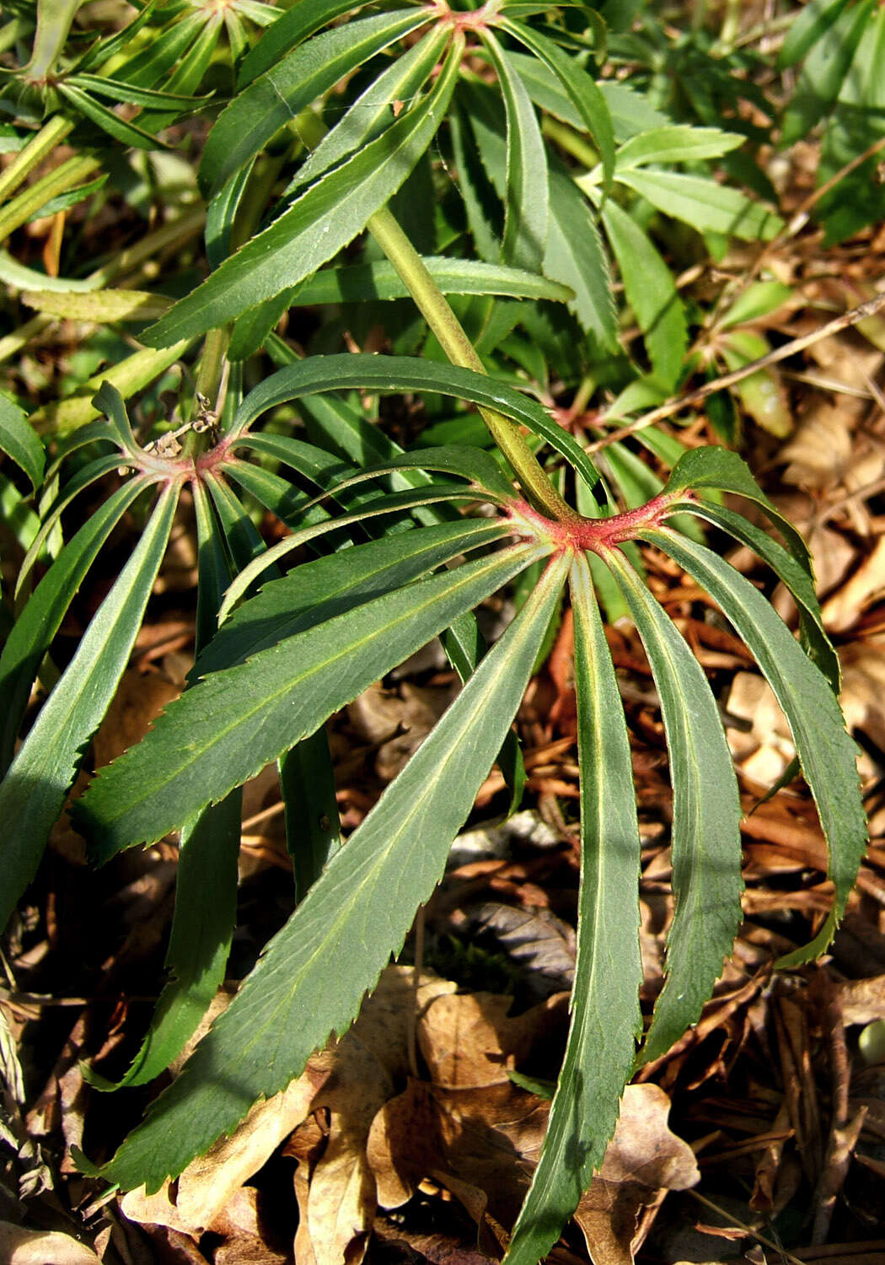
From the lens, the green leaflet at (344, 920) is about 8.4 inches away.
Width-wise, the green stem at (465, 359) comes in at 0.2 inches.
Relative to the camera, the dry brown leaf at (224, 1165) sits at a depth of 10.3 inches.
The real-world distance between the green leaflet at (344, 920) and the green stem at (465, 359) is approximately 4.1 inches.
